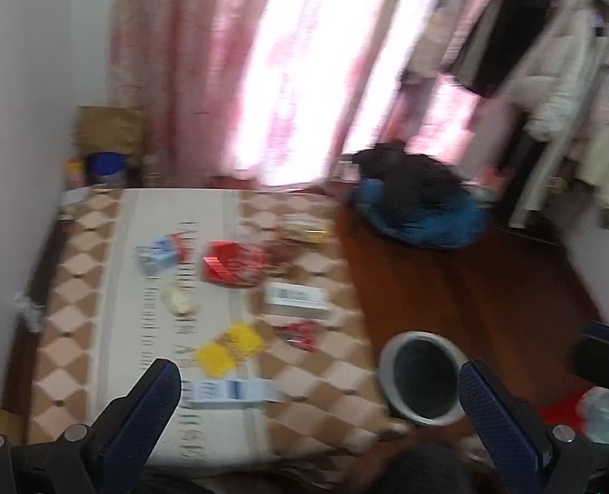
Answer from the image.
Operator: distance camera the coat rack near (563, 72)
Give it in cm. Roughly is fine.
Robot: Roughly 76 centimeters.
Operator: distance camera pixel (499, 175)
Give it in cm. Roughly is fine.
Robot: Roughly 158 centimeters.
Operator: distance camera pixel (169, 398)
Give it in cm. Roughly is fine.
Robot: Roughly 10 centimeters.
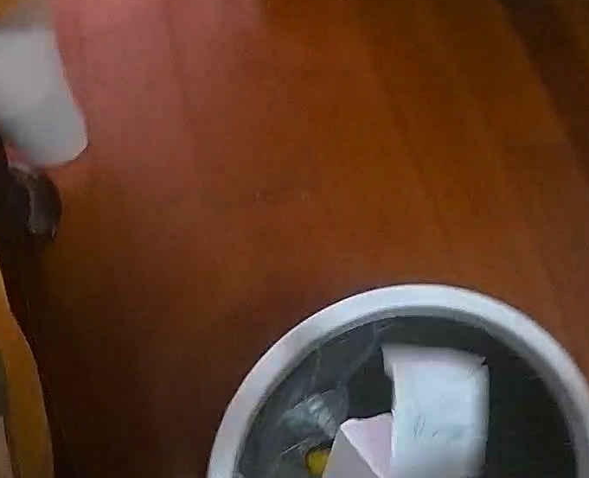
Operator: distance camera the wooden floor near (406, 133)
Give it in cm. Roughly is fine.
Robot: Roughly 64 centimeters.
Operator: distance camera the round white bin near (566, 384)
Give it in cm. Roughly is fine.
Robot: Roughly 29 centimeters.
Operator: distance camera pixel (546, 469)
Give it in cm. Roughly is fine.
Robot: Roughly 31 centimeters.
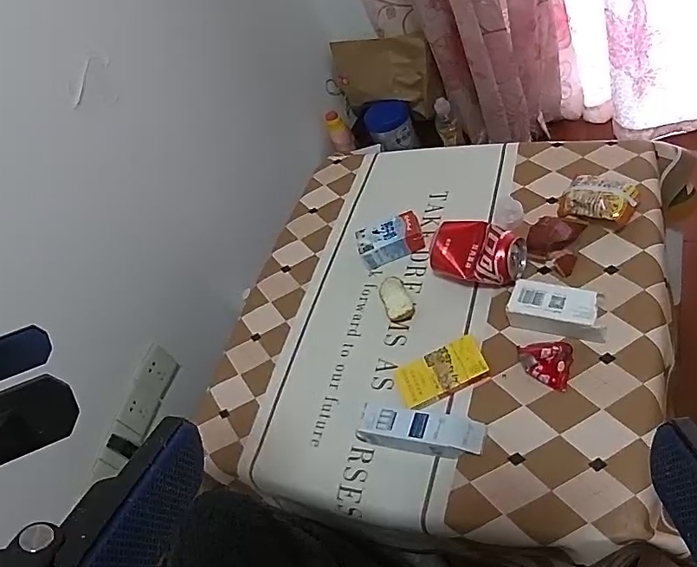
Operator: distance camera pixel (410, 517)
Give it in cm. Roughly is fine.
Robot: Roughly 51 centimeters.
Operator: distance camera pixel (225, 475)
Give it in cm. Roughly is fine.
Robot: Roughly 63 centimeters.
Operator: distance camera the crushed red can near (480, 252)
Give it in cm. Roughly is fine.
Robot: Roughly 61 centimeters.
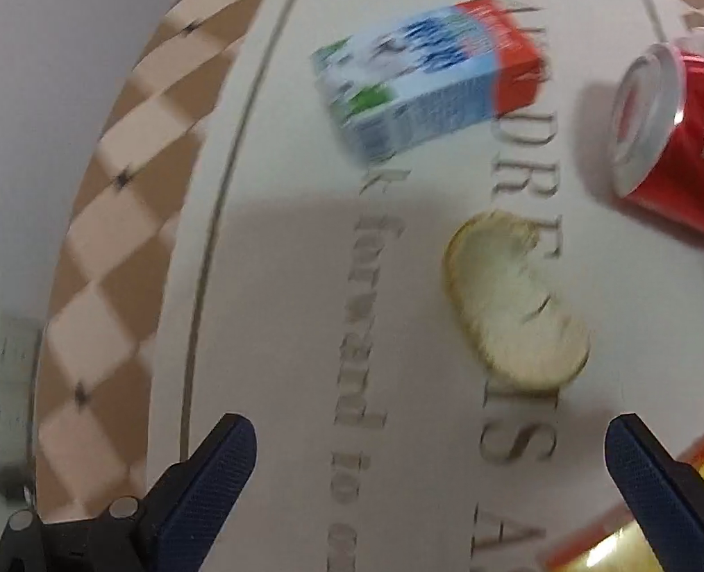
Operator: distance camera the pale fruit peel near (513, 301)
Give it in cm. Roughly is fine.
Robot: Roughly 15 centimeters.
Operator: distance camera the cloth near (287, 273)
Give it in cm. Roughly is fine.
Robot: Roughly 17 centimeters.
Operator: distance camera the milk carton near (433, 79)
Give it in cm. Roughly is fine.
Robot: Roughly 15 centimeters.
